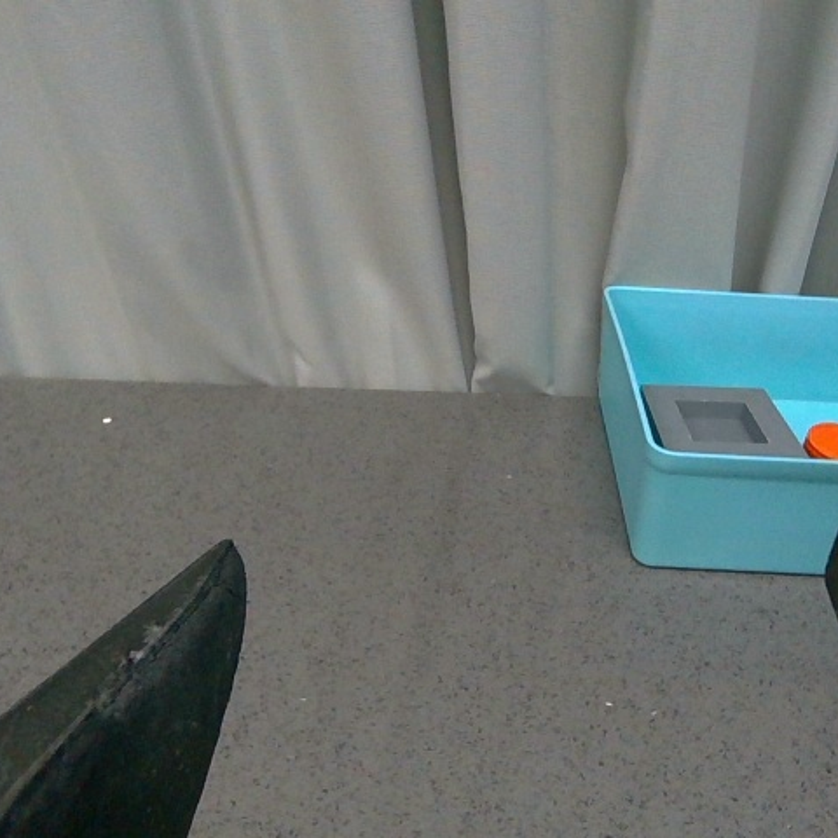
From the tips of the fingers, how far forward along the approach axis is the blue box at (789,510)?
Roughly 26.6 cm.

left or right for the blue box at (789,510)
Right for the blue box at (789,510).

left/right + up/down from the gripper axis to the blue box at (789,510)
Right by 19.3 cm / down by 19.1 cm.

